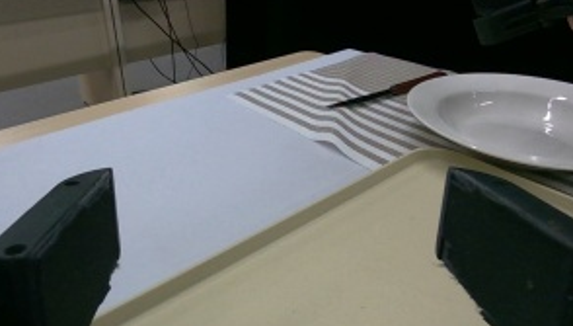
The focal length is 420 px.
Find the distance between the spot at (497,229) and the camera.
~0.086 metres.
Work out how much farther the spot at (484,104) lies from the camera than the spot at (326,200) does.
~0.160 metres.
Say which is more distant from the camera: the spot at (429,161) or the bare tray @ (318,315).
The spot at (429,161).
